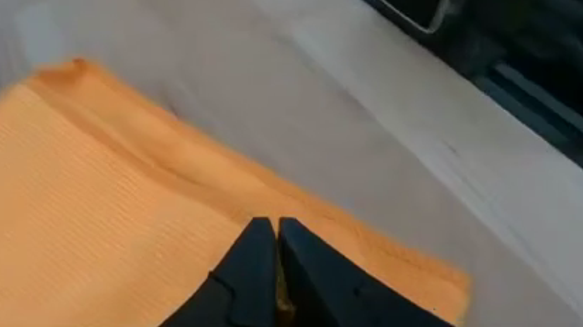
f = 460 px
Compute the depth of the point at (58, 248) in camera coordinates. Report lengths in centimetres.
around 16 cm
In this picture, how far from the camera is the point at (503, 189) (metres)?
around 0.17 m
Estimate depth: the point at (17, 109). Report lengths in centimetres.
around 19 cm
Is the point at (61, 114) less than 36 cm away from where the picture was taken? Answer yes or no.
yes
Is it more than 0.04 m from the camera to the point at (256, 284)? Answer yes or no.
yes
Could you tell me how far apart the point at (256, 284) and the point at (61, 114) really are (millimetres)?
around 154 mm
